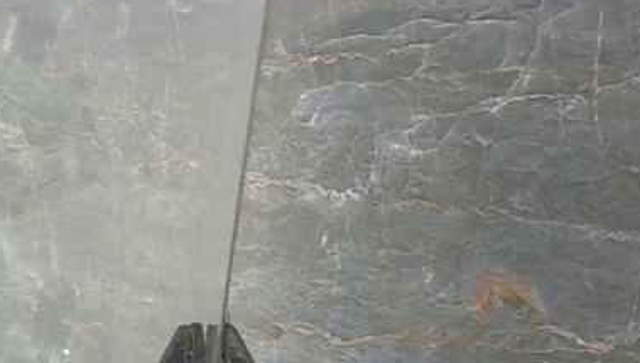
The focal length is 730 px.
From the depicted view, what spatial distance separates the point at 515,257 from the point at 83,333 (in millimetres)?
150

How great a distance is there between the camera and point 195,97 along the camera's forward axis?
0.239 meters

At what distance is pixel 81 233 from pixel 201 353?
5.89 inches

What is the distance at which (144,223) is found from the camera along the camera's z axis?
24.6cm

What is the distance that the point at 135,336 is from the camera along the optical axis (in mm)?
250

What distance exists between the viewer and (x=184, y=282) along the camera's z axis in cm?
24.4

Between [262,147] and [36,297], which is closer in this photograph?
[262,147]

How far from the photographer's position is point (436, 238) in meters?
0.225

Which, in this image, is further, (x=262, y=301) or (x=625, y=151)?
(x=262, y=301)

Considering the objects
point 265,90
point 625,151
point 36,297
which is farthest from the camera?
point 36,297

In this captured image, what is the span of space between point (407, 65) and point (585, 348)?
0.317ft

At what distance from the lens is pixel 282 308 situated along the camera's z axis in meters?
0.237

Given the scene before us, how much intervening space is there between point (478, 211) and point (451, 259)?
16 mm

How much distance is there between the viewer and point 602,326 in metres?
0.217

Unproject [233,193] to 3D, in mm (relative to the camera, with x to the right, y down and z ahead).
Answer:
(-29, 4, 238)

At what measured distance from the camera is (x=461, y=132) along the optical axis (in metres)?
0.222

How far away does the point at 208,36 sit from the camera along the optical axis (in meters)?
0.236

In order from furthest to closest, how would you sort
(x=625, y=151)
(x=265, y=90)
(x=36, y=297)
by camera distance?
(x=36, y=297) → (x=265, y=90) → (x=625, y=151)

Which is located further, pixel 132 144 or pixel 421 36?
pixel 132 144

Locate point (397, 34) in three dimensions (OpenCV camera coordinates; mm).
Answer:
(22, -42, 224)

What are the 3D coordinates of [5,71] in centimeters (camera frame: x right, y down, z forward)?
(-11.3, -4.0, 25.4)

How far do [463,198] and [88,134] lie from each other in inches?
4.97

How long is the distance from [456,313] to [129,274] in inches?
4.34
